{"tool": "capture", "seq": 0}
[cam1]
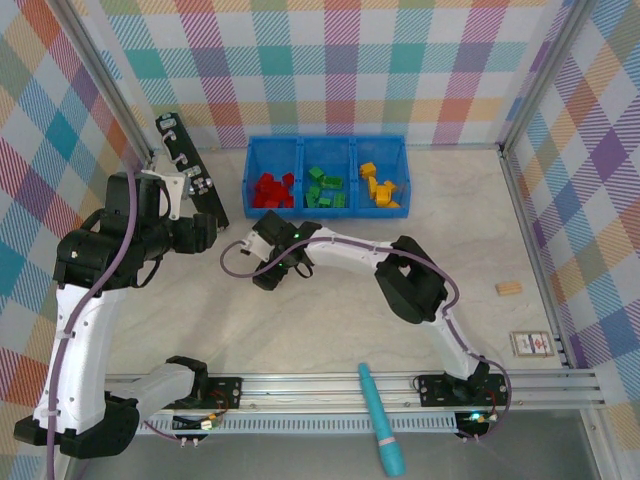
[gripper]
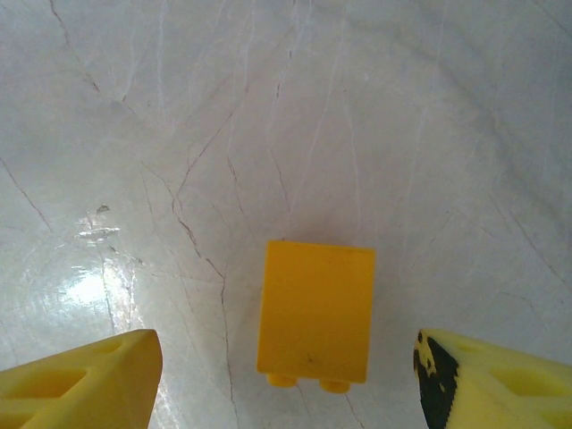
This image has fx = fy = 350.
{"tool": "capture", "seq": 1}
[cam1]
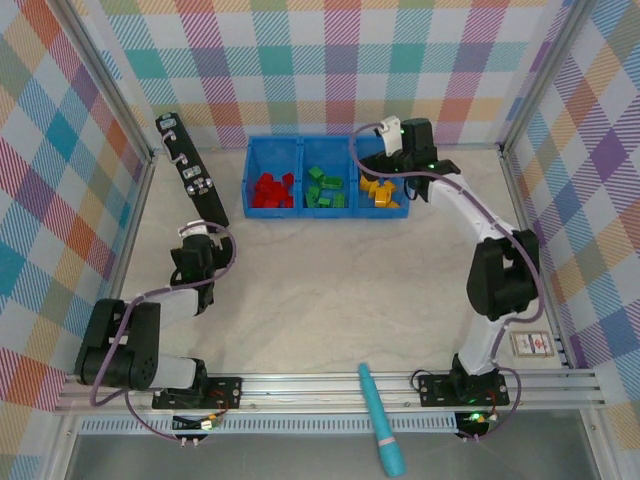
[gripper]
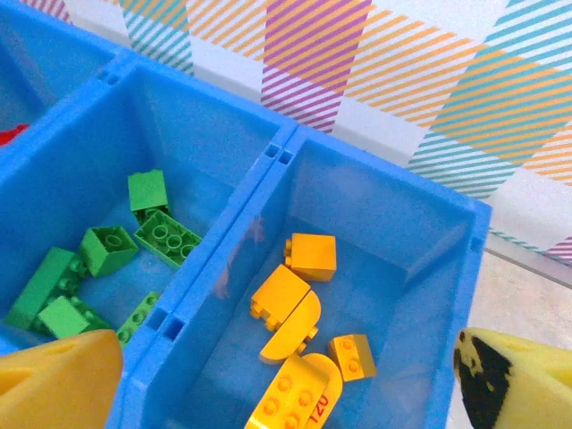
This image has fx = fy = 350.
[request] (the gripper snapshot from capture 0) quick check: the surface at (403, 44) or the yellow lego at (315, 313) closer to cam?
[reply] The yellow lego at (315, 313), by the look of it.
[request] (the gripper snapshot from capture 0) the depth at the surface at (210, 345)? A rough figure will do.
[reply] It's about 13 cm away.
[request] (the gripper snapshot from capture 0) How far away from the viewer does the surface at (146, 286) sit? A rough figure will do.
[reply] The surface at (146, 286) sits about 13 cm away.
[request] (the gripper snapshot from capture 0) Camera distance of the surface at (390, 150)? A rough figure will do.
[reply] 13 cm or so.
